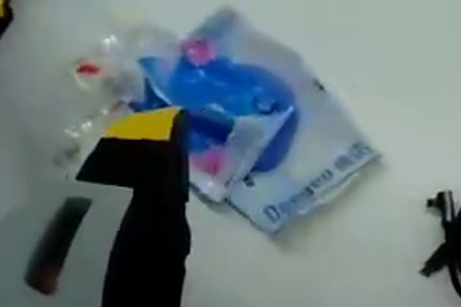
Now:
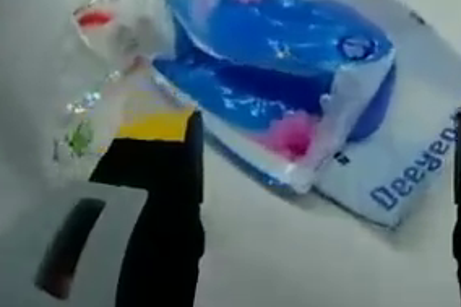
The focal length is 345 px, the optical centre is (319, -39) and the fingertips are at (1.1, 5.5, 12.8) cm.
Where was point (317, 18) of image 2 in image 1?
[244, 80]
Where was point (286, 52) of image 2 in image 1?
[218, 104]
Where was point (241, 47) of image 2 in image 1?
[188, 98]
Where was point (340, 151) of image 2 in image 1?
[247, 177]
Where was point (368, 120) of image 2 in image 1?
[270, 157]
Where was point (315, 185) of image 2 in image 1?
[226, 198]
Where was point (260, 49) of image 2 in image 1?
[201, 100]
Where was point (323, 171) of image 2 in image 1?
[231, 189]
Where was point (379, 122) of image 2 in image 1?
[280, 159]
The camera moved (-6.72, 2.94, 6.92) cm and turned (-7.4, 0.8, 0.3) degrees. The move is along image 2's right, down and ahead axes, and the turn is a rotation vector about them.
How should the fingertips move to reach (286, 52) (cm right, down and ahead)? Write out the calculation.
In image 1: (218, 104)
Lens distortion: too large to triangulate
Depth ≈ 19.8 cm
Right of the camera ≈ -1.9 cm
Down from the camera ≈ 5.4 cm
Offset = (right, down, depth) − fingertips = (-1.9, 5.4, 19.8) − (1.1, 5.5, 12.8) = (-3.0, -0.1, 7.0) cm
Between the fingers? no
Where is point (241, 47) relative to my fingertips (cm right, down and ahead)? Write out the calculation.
In image 1: (188, 98)
Lens distortion: too large to triangulate
Depth ≈ 20.2 cm
Right of the camera ≈ -4.8 cm
Down from the camera ≈ 5.3 cm
Offset = (right, down, depth) − fingertips = (-4.8, 5.3, 20.2) − (1.1, 5.5, 12.8) = (-5.9, -0.2, 7.4) cm
Between the fingers? no
